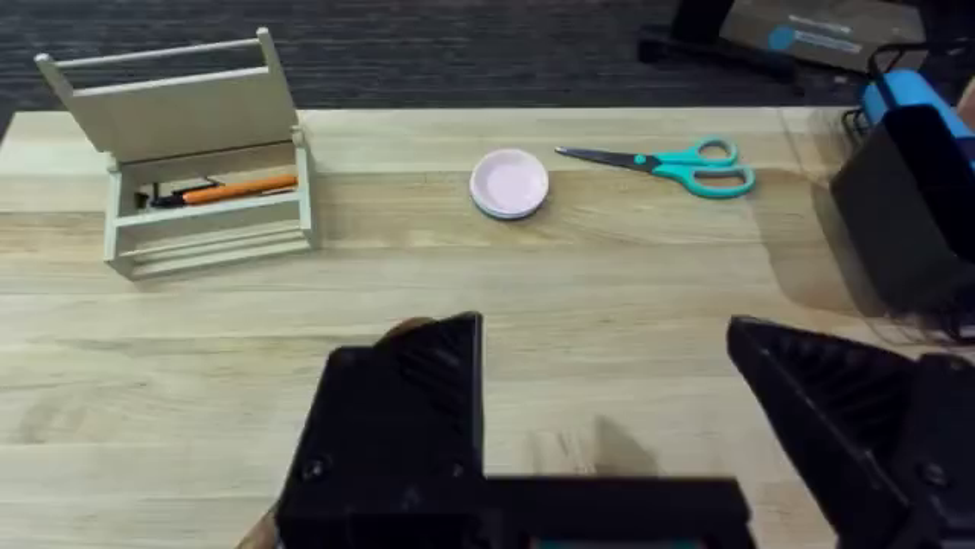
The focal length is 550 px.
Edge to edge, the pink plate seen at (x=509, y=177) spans 8.0 centimeters.
